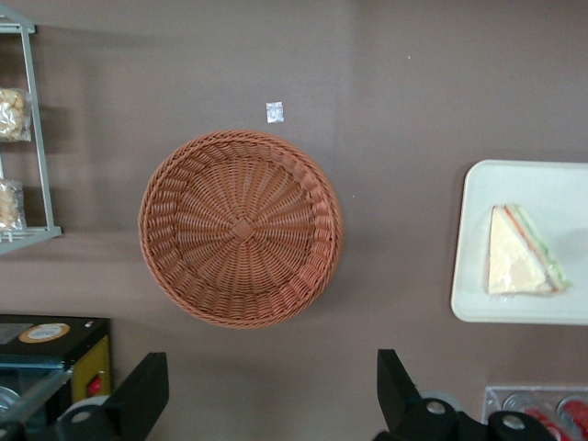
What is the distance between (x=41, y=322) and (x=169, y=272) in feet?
0.748

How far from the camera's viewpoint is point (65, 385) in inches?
18.55

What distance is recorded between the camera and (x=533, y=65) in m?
0.535

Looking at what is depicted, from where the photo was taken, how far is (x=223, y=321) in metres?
0.538

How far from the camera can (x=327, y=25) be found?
524 mm

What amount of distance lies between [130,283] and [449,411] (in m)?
0.584

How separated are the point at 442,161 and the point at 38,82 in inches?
24.78

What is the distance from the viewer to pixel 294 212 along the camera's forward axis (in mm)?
554

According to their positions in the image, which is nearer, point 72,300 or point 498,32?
point 498,32

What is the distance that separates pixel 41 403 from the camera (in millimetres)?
434

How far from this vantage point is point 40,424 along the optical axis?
1.451 feet

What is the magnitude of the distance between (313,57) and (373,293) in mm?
384

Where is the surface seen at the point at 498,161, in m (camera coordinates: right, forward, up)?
(0.315, 0.554, 0.101)

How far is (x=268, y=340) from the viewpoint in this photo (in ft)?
1.986

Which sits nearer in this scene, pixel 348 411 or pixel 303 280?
pixel 303 280

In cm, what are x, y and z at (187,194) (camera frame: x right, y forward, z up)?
(-16.8, 54.9, 4.9)
